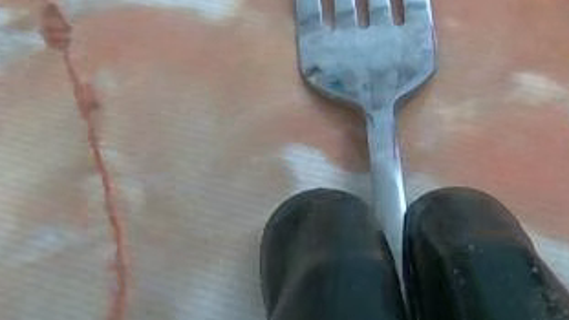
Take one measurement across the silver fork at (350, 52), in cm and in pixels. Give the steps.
Physical size ≈ 2.4 cm
Endpoints: (298, 56), (435, 47)
Apparent size = √((435 − 298)² + (56 − 47)²) = 137 px
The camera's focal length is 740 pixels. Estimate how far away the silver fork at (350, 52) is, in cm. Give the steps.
Distance from the camera = focal length × physical size / apparent size = 740 × 2.4 / 137 = 13.0 cm
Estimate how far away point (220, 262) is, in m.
0.106
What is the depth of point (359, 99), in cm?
12.1
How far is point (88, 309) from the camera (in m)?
0.105
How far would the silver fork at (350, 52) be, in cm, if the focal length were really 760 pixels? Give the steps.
Distance from the camera = focal length × physical size / apparent size = 760 × 2.4 / 137 = 13.3 cm
